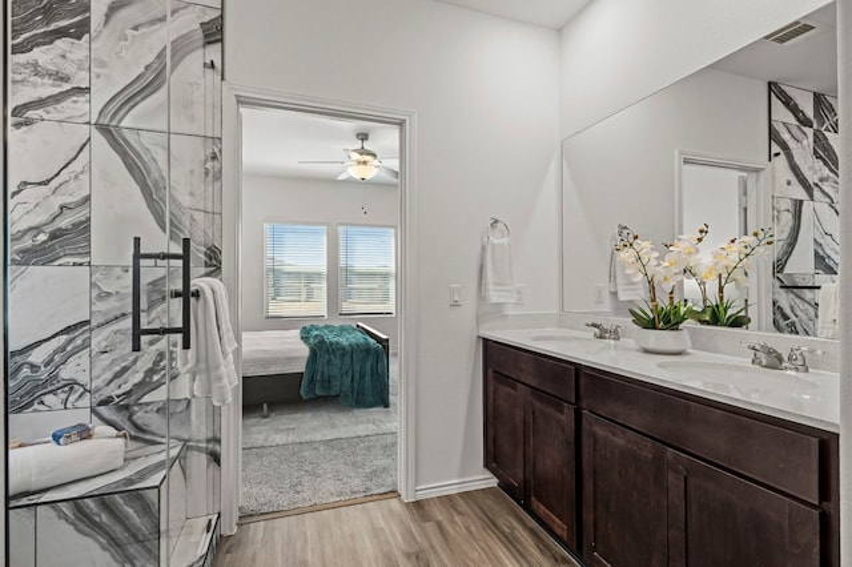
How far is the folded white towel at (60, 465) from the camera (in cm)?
108.1
